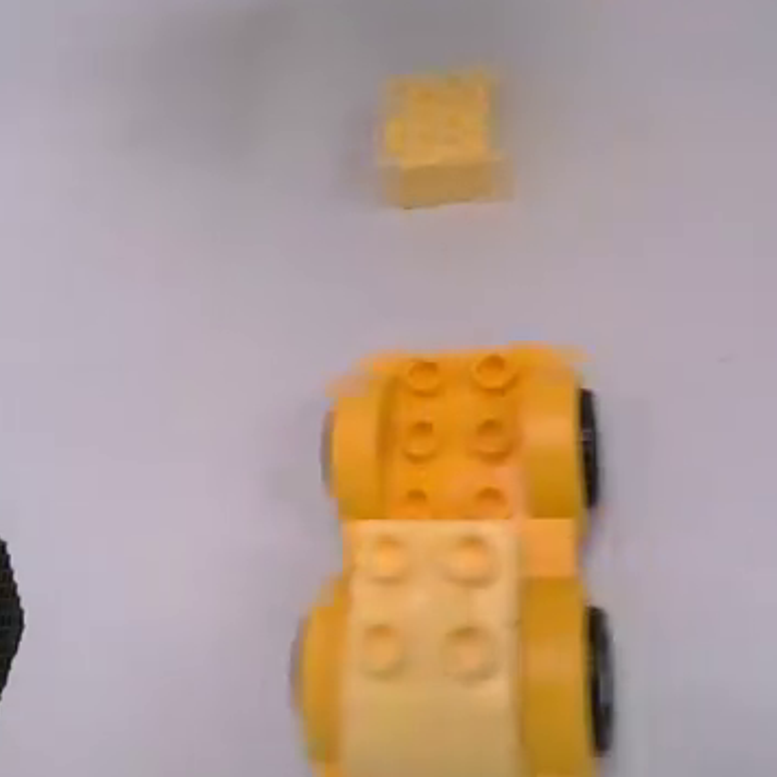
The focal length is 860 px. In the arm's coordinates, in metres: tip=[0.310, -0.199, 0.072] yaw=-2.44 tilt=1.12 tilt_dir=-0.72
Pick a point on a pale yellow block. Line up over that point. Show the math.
Pale yellow block: pixel (428, 662)
Where the gripper would land: (545, 692)
Error right in the picture ≈ -0.020 m
Error up in the picture ≈ 0.005 m
Picture right, in the arm's axes = (cos(yaw), sin(yaw)) = (cos(-2.44), sin(-2.44)) = (-0.764, -0.645)
Picture up, in the arm's axes = (-sin(yaw), cos(yaw)) = (0.645, -0.764)
Move = error right × picture right + error up × picture up = -0.020 × (-0.764, -0.645) + 0.005 × (0.645, -0.764) = (0.019, 0.009) m
New position = tip + move = (0.310, -0.199) + (0.019, 0.009) = (0.329, -0.190) m
Length of the move = √(0.019² + 0.009²) = 0.021 m
Lined up to begin with (within 0.02 m)? 0.021 ≥ 0.02, so no
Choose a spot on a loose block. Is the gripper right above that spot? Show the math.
Loose block: pixel (444, 140)
Where the gripper would land: (545, 692)
Error right in the picture ≈ -0.019 m
Error up in the picture ≈ 0.148 m
Picture right, in the arm's axes = (cos(yaw), sin(yaw)) = (cos(-2.44), sin(-2.44)) = (-0.764, -0.645)
Picture up, in the arm's axes = (-sin(yaw), cos(yaw)) = (0.645, -0.764)
Move = error right × picture right + error up × picture up = -0.019 × (-0.764, -0.645) + 0.148 × (0.645, -0.764) = (0.110, -0.101) m
New position = tip + move = (0.310, -0.199) + (0.110, -0.101) = (0.420, -0.300) m
Length of the move = √(0.110² + (-0.101)²) = 0.149 m
Lined up (within 0.02 m)? 0.149 ≥ 0.02, so no
